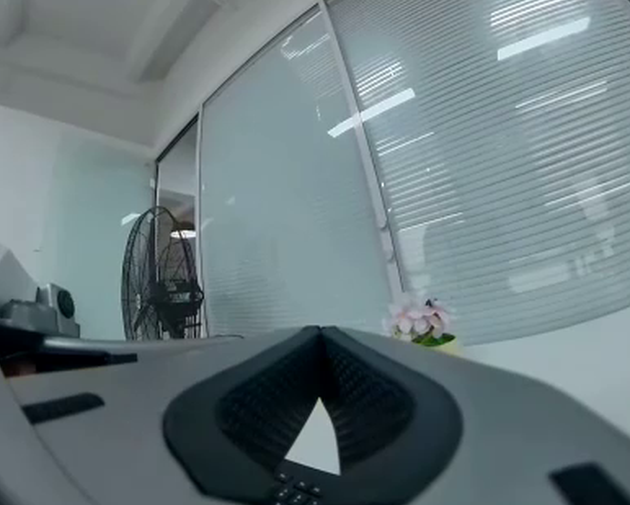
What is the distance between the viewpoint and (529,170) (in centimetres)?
44.9

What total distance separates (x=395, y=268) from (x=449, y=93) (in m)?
0.52

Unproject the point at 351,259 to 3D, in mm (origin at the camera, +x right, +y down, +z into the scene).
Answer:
(114, 22, 764)

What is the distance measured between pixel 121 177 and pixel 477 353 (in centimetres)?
250.5

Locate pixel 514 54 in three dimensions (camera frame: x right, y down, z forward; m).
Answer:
(0.554, -0.510, 0.414)

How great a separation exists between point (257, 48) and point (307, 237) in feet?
3.53

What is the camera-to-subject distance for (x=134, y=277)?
0.96 m

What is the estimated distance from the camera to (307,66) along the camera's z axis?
0.85 meters

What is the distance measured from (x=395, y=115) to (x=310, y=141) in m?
0.33

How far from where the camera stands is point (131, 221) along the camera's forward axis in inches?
68.73

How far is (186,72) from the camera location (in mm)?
1551

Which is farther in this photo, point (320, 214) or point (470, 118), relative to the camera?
point (320, 214)

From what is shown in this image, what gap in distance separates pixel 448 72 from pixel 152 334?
56.68 inches

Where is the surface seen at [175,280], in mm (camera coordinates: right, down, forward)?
(-553, 124, 914)

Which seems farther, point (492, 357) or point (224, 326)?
point (224, 326)

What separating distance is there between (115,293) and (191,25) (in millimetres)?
2277

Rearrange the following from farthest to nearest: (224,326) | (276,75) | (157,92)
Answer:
1. (157,92)
2. (224,326)
3. (276,75)

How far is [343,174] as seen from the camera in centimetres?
77.0

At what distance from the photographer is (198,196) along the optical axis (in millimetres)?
1322

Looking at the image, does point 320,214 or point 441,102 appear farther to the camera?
point 320,214

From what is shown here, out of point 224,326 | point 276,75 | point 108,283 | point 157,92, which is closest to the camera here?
point 276,75

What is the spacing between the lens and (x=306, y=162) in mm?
858

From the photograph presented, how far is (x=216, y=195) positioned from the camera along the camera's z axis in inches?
47.56
